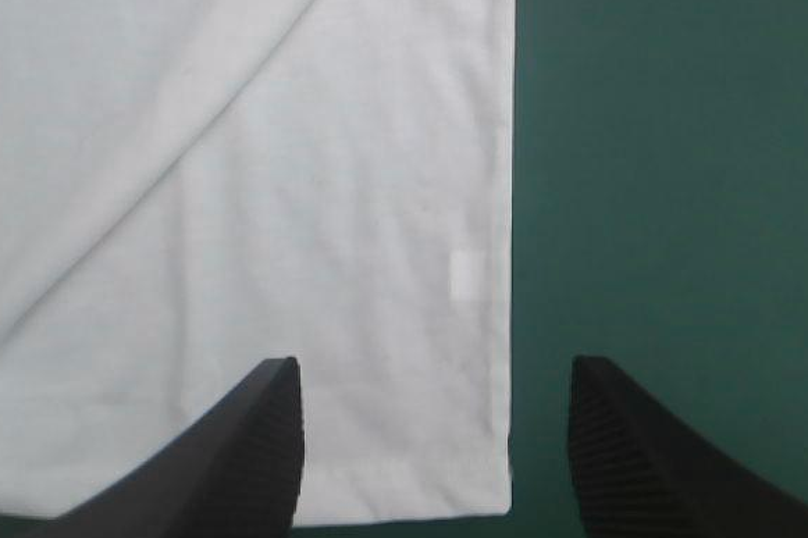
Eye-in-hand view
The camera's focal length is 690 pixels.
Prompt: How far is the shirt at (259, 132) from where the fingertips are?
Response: Distance is 0.170 m.

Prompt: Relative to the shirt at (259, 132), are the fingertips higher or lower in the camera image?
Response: The fingertips are lower in the camera image.

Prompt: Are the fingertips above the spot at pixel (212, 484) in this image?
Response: Yes.

